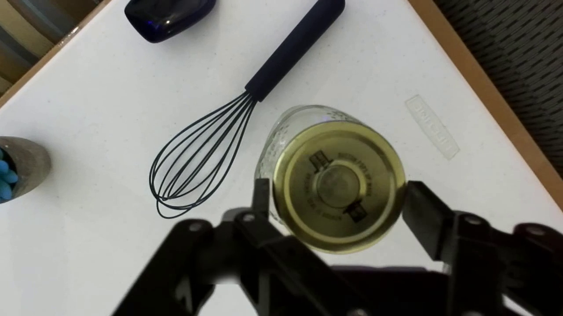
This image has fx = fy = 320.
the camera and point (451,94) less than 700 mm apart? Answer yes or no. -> Yes.
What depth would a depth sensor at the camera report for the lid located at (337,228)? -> Approx. 154 mm.
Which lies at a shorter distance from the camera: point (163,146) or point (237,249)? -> Point (237,249).
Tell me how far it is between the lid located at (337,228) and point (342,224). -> Approx. 3 mm.
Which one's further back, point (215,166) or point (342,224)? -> Point (215,166).
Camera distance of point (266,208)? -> Approx. 128 mm.
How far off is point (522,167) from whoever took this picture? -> Approx. 336 mm.
